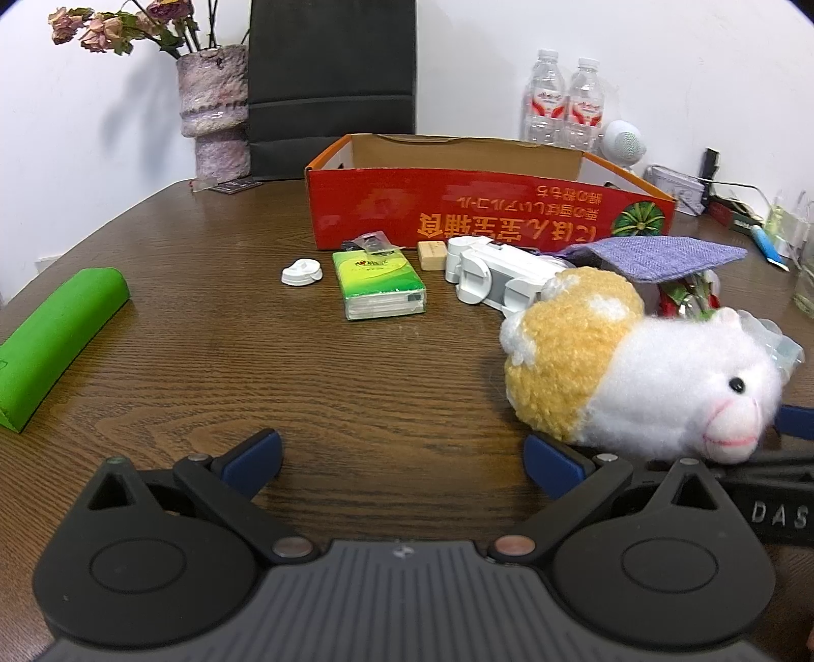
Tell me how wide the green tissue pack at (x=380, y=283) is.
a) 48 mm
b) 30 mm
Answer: a)
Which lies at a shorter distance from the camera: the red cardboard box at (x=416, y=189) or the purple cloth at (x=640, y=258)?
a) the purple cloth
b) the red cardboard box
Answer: a)
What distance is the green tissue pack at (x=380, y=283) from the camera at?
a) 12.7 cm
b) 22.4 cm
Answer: b)
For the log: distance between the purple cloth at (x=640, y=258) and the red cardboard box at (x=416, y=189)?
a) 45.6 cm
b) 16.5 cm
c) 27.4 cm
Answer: b)
